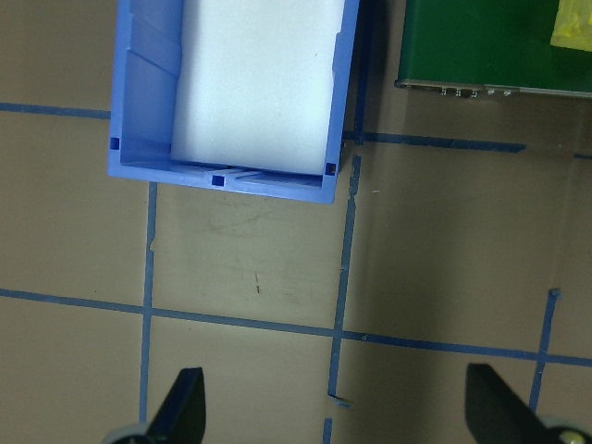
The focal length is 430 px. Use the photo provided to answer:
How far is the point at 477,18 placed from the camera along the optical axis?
38.2 cm

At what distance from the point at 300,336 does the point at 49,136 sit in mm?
390

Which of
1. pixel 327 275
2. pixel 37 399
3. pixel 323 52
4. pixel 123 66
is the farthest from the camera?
pixel 37 399

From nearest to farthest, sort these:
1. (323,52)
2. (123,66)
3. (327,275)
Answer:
(123,66)
(323,52)
(327,275)

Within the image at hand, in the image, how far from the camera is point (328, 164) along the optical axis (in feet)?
1.178

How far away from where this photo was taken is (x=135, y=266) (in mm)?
532

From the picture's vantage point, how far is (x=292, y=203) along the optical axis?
0.498 m

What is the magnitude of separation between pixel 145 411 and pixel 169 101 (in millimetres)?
395

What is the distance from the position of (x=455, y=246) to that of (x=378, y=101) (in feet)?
0.605

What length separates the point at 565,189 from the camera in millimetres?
463

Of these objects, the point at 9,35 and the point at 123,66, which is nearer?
the point at 123,66

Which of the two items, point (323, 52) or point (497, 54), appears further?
point (323, 52)

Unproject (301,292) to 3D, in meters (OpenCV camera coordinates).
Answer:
(0.001, 0.084, 0.512)

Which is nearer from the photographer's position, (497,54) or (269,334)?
(497,54)

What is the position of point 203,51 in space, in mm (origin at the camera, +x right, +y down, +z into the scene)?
(-103, -182, 456)

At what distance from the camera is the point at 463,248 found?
48.4 centimetres

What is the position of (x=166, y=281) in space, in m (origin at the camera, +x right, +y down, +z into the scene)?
(-0.166, 0.073, 0.530)

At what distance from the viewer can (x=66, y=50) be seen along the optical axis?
0.504m

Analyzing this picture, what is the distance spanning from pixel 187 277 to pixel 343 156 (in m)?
0.239

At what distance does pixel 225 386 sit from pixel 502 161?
1.390ft

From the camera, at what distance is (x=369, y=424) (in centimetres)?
52.5

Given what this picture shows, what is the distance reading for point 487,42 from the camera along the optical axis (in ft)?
1.258

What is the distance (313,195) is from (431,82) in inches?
6.15
